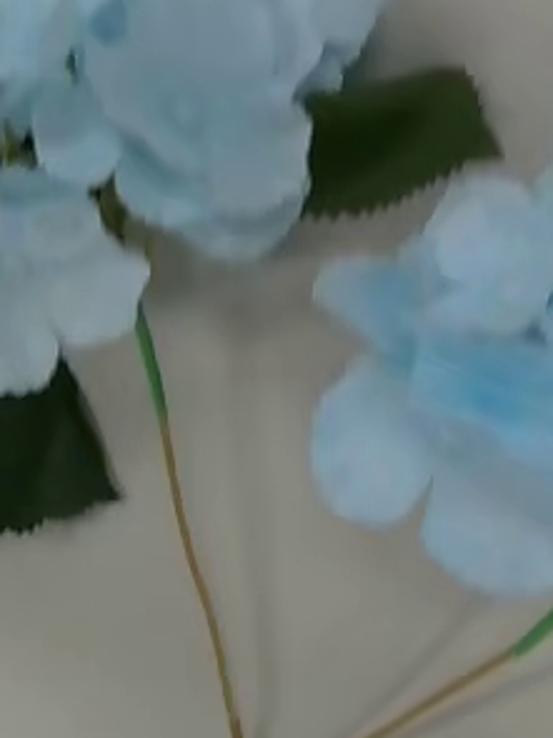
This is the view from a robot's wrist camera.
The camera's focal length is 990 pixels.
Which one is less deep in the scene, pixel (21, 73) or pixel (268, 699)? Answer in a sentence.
Between pixel (21, 73) and pixel (268, 699), the one closer to the camera is pixel (21, 73).
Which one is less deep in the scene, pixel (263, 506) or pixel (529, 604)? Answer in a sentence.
Between pixel (263, 506) and pixel (529, 604), the one closer to the camera is pixel (529, 604).
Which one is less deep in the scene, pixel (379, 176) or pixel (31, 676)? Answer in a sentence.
Between pixel (379, 176) and pixel (31, 676), the one closer to the camera is pixel (379, 176).
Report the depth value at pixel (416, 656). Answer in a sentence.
The depth at pixel (416, 656) is 0.315 m.
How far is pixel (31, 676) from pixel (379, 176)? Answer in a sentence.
Between pixel (31, 676) and pixel (379, 176), the distance is 0.273 m.
